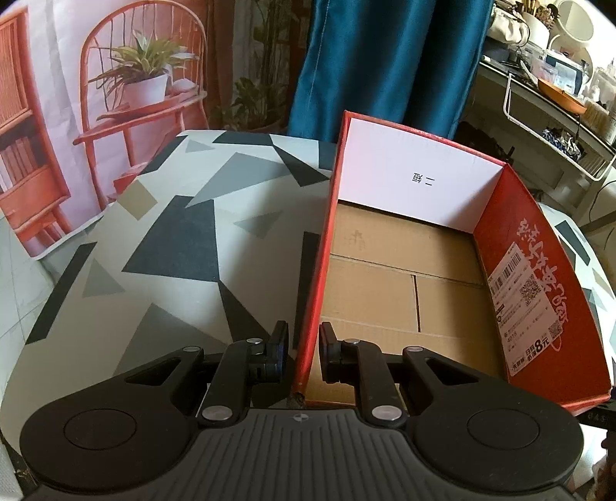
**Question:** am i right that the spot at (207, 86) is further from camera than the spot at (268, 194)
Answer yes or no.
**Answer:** yes

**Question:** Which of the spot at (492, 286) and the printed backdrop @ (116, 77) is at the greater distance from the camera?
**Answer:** the printed backdrop @ (116, 77)

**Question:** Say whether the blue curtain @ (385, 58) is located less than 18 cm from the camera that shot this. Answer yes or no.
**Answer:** no

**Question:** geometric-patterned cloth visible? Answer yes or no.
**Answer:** yes

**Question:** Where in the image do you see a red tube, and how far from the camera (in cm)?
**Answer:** I'd need a view that shows the red tube, and this one doesn't.

